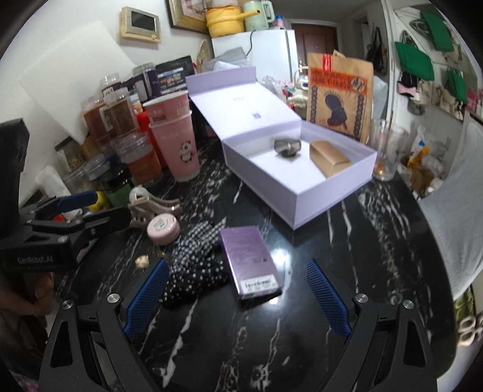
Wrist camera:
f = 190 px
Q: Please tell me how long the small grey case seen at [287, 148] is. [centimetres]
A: 6.1 centimetres
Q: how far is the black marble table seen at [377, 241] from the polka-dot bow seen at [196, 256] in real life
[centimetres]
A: 24.5 centimetres
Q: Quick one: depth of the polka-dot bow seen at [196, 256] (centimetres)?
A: 21.1 centimetres
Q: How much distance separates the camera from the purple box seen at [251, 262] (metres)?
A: 0.194 metres
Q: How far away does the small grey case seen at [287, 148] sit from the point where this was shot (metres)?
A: 0.370 metres
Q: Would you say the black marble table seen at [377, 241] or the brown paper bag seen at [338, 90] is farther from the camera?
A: The brown paper bag
